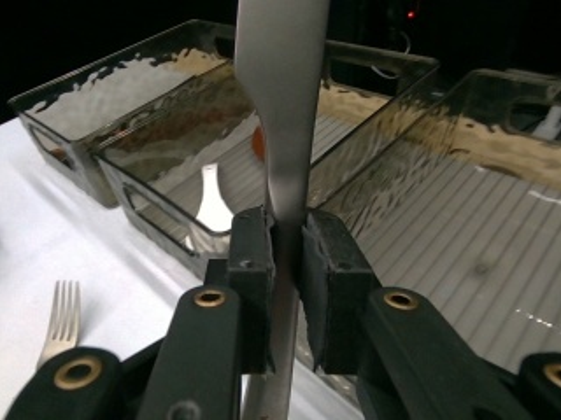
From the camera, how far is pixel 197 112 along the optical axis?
35.2cm

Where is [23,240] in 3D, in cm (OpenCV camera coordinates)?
(-23.5, 2.8, 32.5)

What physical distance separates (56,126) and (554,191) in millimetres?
489

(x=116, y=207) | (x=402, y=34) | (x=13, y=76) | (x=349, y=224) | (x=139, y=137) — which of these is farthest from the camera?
(x=402, y=34)

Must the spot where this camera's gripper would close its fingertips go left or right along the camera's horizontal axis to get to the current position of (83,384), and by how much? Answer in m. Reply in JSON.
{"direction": "left", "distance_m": 0.026}

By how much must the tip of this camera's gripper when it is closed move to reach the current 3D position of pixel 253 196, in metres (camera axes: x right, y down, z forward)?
(-0.023, -0.020, 0.227)

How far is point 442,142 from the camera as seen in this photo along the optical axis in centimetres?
33.7

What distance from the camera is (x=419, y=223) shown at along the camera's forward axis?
0.300 m

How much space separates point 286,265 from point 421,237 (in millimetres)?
213

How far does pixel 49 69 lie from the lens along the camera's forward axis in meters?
0.594

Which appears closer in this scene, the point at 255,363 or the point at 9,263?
the point at 255,363

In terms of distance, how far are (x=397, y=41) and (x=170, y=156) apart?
58.53 inches

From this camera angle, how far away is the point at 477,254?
0.904 feet

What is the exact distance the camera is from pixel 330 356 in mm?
79

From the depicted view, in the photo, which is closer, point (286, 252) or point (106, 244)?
point (286, 252)

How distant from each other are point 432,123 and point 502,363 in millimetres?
168

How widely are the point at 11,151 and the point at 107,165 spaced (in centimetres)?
27.6

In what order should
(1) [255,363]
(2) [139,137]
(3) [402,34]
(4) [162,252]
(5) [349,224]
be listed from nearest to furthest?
(1) [255,363] → (5) [349,224] → (4) [162,252] → (2) [139,137] → (3) [402,34]

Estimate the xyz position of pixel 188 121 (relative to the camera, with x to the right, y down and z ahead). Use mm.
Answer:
(-86, -83, 349)

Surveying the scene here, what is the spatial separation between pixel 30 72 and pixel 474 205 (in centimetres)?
64.7

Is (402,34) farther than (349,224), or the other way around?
(402,34)

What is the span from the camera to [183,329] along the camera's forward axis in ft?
0.201

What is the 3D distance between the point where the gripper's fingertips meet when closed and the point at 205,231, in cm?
10.5

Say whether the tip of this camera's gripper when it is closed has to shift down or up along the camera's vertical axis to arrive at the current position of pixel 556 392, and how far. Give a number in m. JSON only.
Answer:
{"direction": "down", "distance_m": 0.017}

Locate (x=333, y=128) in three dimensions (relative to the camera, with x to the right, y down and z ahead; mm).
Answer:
(56, -86, 411)

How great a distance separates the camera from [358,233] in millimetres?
278

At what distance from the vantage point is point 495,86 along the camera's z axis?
318mm
